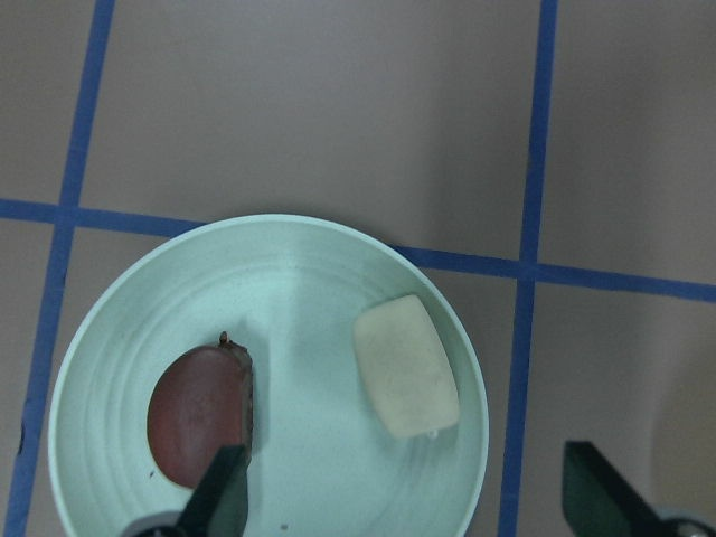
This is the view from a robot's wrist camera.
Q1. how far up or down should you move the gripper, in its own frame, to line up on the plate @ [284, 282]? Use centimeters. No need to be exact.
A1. up by 4

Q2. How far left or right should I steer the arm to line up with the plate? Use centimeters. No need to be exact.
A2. left by 5

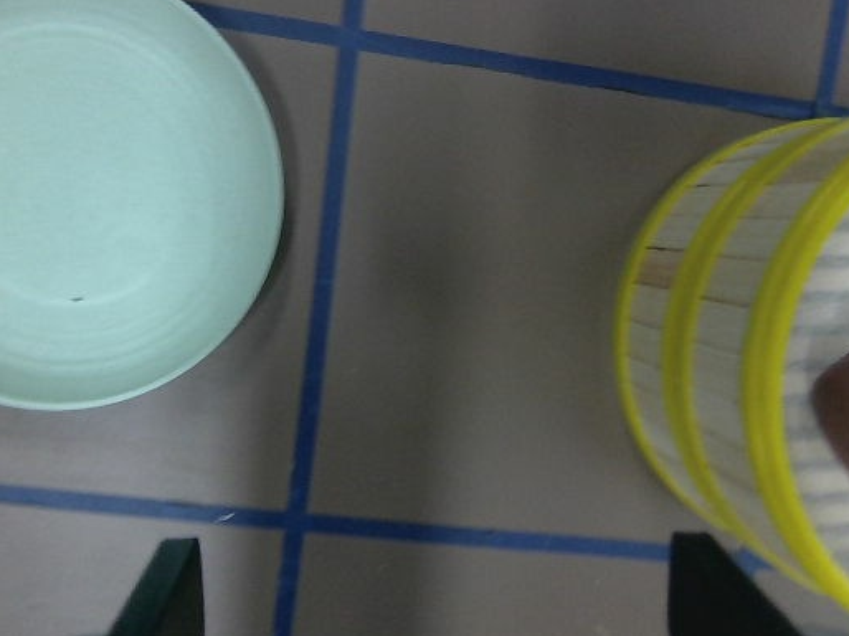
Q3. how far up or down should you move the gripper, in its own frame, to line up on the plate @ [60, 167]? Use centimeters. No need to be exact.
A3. up by 9

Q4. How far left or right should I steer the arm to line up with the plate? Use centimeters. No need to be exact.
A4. left by 16

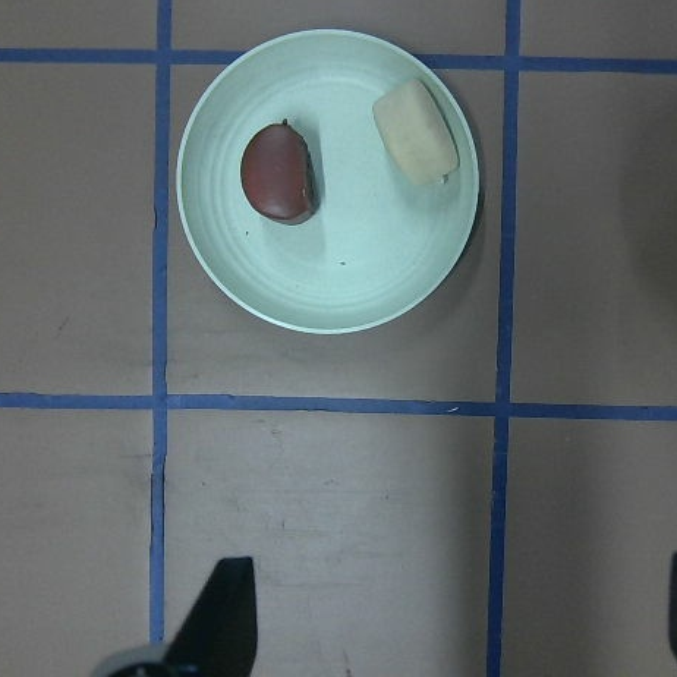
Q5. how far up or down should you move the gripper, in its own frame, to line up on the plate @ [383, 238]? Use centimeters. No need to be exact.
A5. up by 9

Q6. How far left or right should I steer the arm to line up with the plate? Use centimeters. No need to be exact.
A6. left by 3

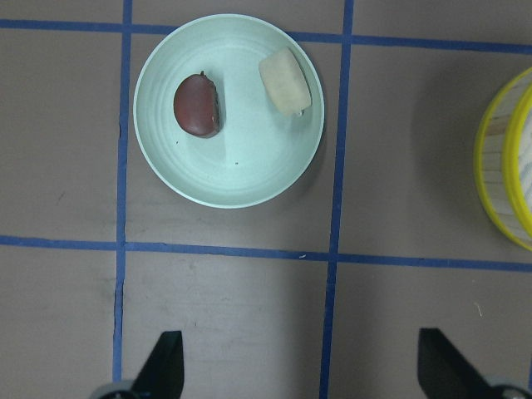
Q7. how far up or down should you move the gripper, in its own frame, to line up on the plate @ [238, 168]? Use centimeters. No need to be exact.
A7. up by 6

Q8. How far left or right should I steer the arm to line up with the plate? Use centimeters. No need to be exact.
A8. left by 5

